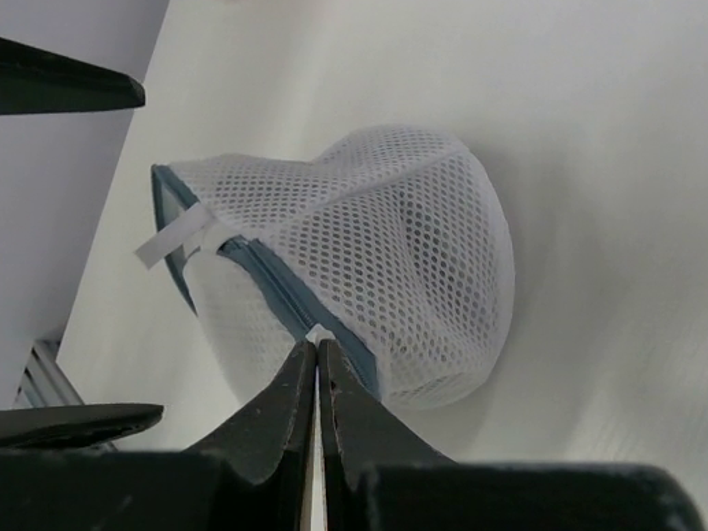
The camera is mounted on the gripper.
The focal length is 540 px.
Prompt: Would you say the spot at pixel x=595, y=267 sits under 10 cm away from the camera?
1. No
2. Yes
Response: 1

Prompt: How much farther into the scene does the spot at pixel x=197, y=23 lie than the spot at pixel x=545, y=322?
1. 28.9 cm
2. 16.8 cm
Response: 1

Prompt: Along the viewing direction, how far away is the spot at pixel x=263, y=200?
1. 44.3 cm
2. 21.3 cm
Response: 2

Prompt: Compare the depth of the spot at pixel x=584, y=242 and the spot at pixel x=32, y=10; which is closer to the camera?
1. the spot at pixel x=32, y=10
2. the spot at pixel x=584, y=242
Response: 2

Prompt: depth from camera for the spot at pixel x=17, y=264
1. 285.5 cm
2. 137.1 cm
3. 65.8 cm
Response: 3

